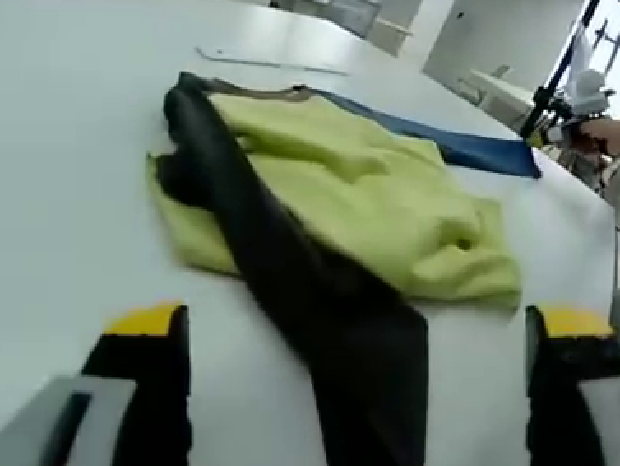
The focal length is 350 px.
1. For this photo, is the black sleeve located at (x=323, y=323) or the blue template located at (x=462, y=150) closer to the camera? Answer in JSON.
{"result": "black sleeve"}
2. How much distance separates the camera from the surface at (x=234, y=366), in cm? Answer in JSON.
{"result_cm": 15.3}
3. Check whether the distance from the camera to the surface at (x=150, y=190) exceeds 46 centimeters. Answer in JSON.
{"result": false}
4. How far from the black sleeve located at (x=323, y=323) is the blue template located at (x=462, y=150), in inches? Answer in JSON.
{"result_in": 15.3}
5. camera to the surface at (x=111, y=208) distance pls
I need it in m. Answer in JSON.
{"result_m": 0.191}
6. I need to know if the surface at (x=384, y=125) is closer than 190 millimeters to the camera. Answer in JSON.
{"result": false}
